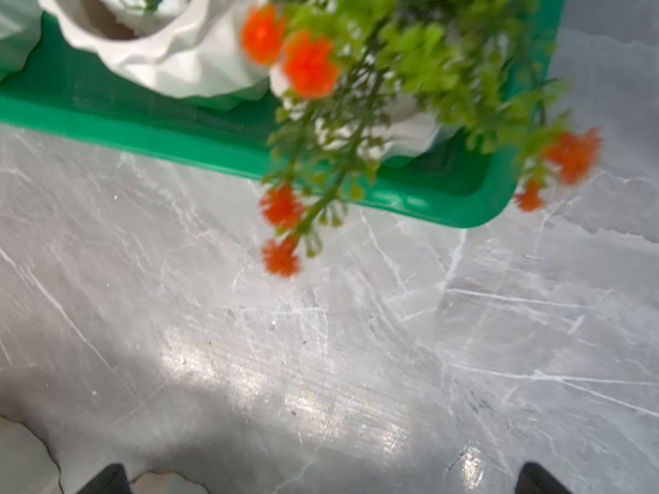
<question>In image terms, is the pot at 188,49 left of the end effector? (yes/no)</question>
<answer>Yes</answer>
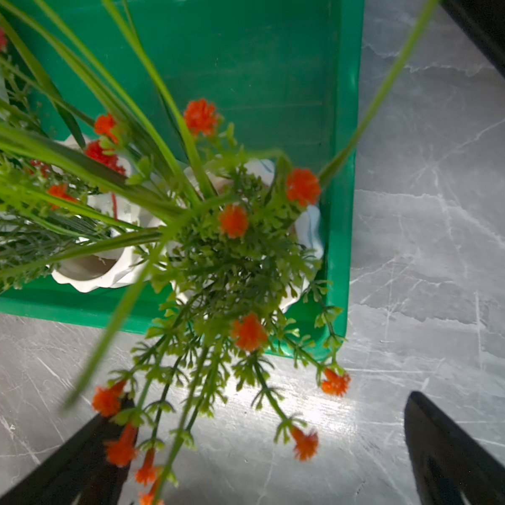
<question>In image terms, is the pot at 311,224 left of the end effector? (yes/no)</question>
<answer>No</answer>
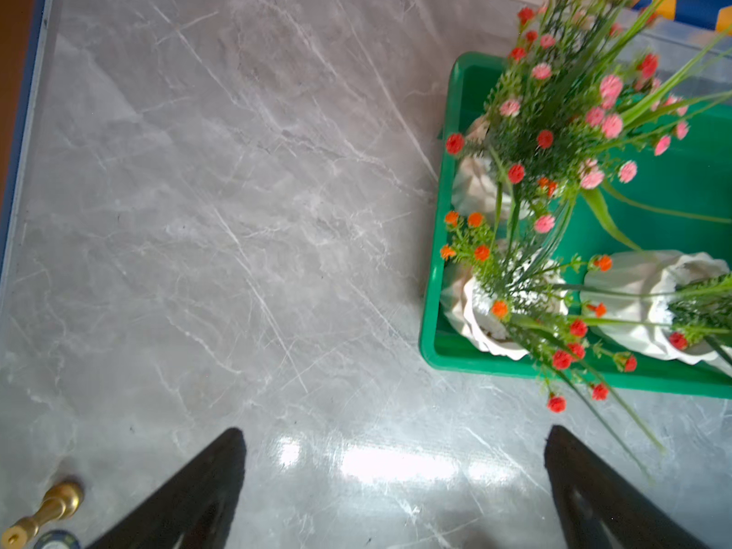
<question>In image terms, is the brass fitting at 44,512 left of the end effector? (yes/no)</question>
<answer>Yes</answer>
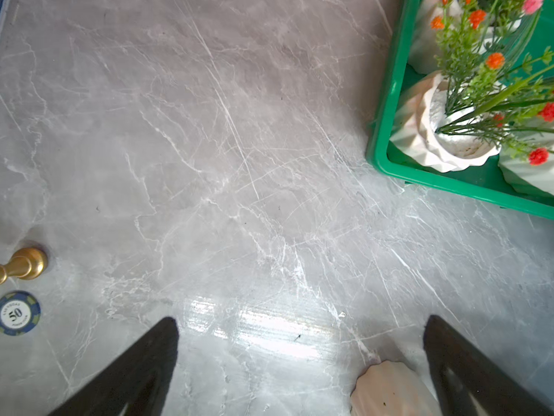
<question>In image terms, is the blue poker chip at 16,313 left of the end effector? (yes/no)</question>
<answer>Yes</answer>
